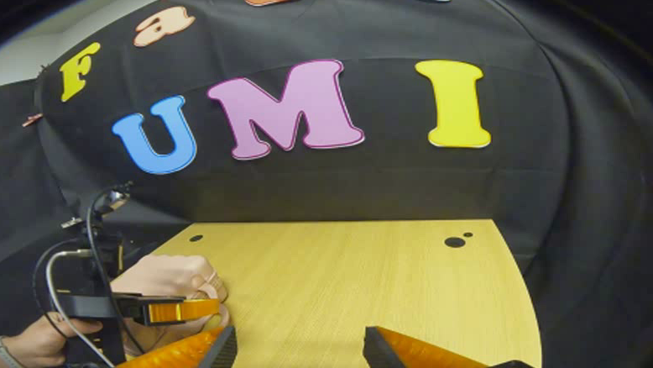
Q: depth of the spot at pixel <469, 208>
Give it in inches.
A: The camera is 27.8 in from the spot at pixel <469, 208>.
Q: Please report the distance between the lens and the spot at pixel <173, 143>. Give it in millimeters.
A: It's 736 mm away.
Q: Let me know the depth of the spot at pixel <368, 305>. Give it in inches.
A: Looks like 17.8 in.
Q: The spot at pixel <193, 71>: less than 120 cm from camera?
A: yep
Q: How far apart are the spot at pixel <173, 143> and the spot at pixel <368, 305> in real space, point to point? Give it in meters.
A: Close to 0.800 m.
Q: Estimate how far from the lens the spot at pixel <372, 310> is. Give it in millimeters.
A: 436 mm or so.
